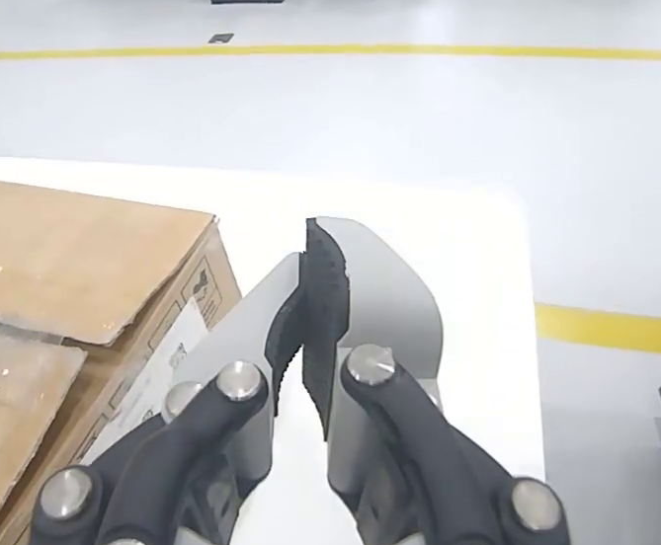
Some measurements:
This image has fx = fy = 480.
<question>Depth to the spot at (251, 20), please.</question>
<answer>It's about 100.5 inches away.</answer>
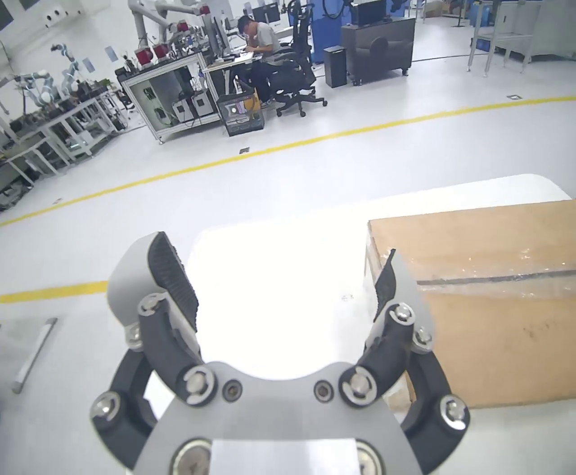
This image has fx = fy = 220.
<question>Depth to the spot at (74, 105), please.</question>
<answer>It's about 135.1 inches away.</answer>
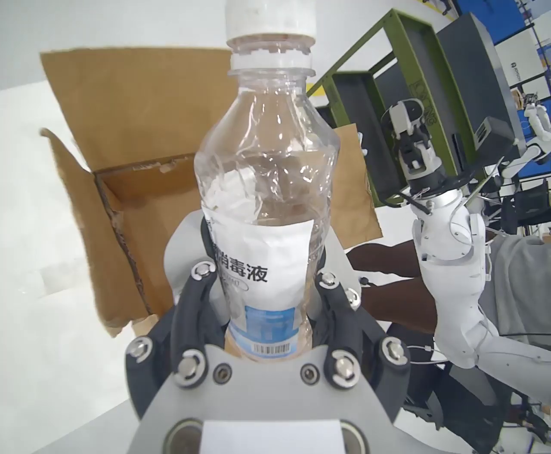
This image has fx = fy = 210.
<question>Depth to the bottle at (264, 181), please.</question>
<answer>It's about 2.6 inches away.</answer>
